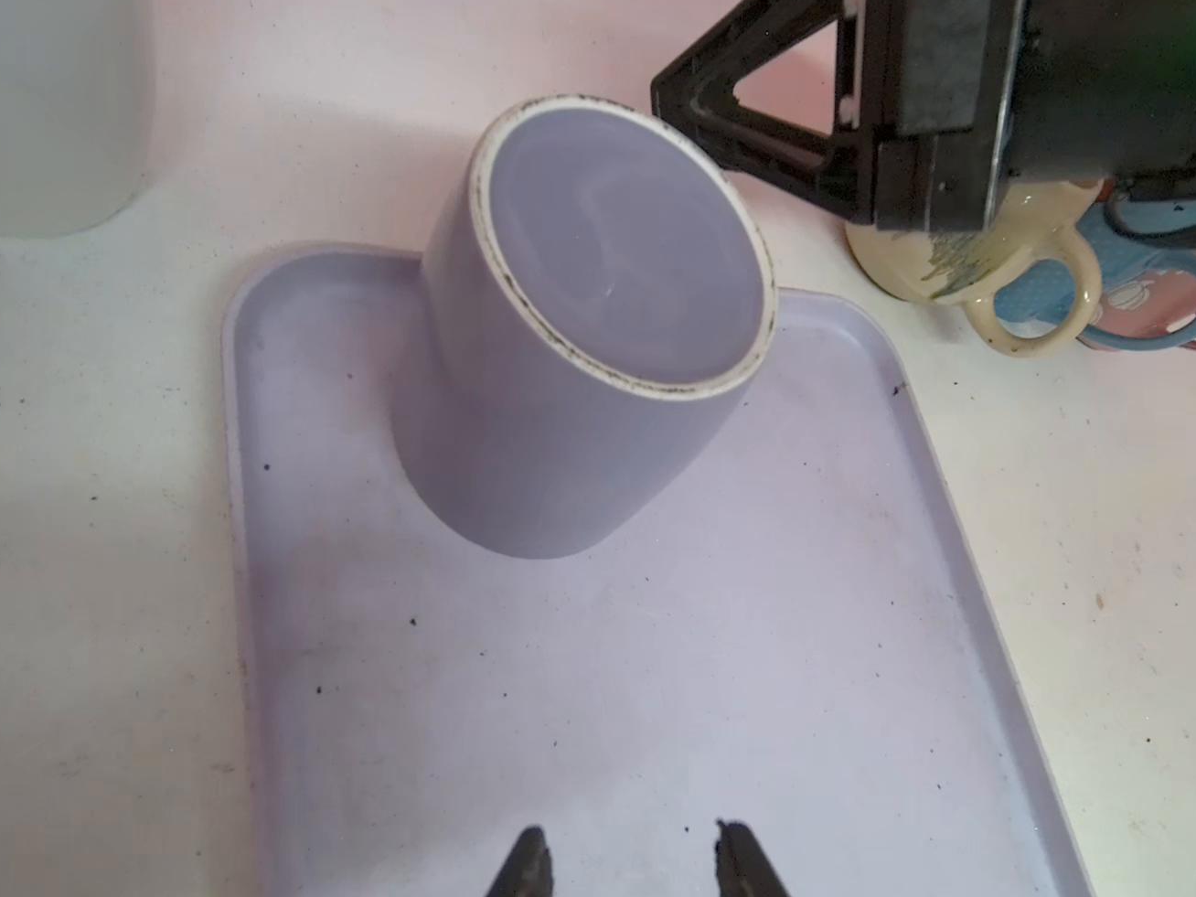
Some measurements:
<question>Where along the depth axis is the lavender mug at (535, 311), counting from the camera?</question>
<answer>Roughly 11.5 cm.</answer>
